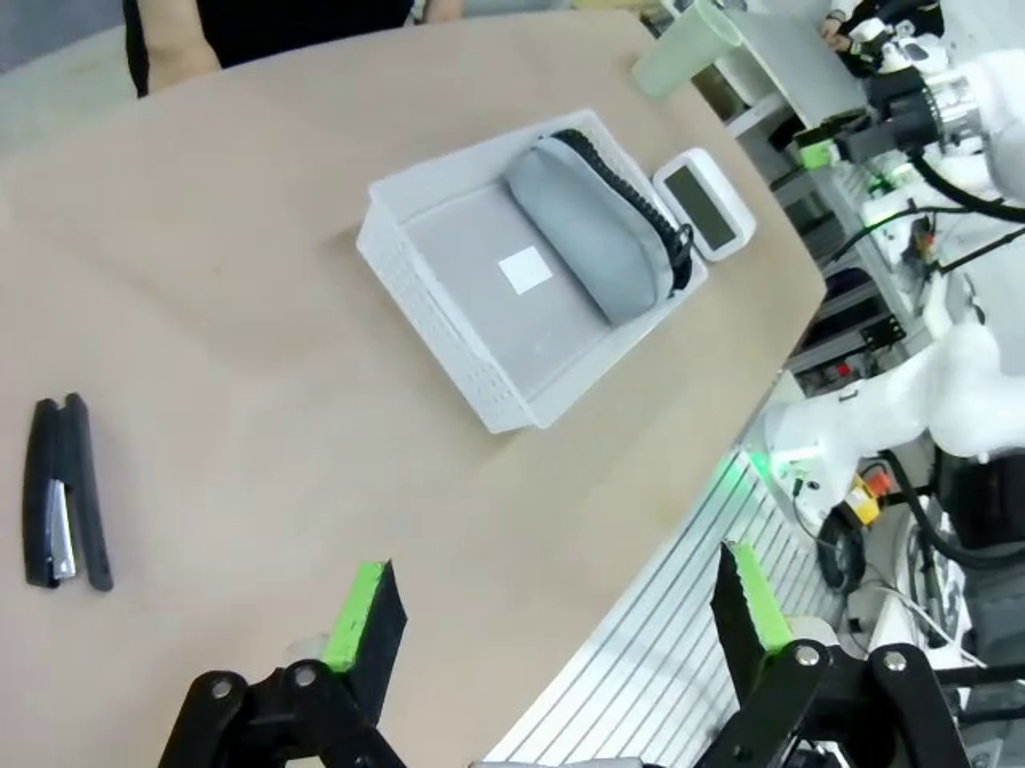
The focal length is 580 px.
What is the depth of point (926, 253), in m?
1.798
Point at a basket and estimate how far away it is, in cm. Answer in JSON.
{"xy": [524, 352], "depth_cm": 50.5}
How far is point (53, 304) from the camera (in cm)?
31.2
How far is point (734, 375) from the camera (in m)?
0.662
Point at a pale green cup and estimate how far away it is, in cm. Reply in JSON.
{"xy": [702, 36], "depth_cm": 63.7}
